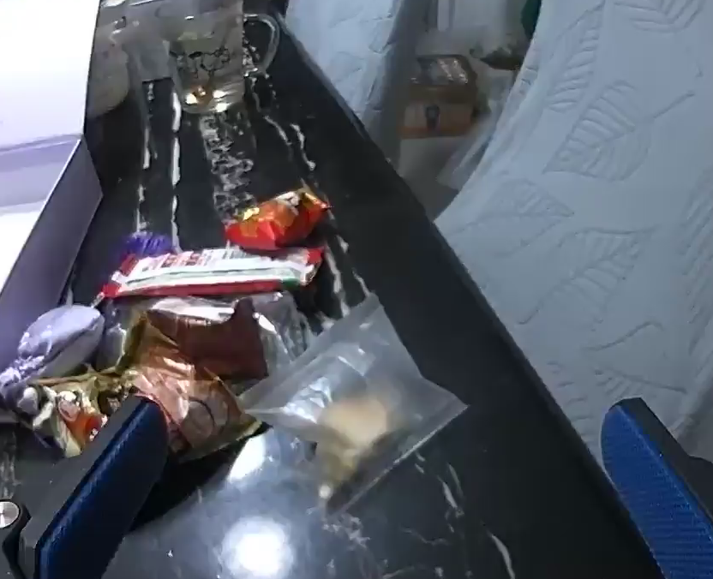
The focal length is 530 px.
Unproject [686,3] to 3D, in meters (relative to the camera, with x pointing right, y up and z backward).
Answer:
(0.314, 0.267, -0.375)

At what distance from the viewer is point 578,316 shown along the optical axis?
49.2 cm

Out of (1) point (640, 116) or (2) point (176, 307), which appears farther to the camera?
(1) point (640, 116)

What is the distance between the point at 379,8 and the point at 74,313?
56.7 centimetres

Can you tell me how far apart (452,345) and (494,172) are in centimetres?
35.9

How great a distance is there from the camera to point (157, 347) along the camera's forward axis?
0.806 ft

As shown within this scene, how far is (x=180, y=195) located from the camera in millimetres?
409

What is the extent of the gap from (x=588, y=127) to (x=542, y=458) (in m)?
0.37

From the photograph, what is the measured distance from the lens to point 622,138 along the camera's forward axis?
44.6 centimetres

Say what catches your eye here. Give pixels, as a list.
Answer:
- clear plastic bag (366, 395)

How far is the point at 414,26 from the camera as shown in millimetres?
650

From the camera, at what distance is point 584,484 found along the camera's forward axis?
0.23 metres

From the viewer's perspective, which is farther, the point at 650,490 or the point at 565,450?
the point at 565,450

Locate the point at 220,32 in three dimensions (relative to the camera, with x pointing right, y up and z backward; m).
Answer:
(-0.131, 0.239, -0.443)

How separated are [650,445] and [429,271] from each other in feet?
0.85

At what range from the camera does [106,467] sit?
0.09m

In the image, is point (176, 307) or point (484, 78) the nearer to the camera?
point (176, 307)

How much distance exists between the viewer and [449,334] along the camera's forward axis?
1.004 ft
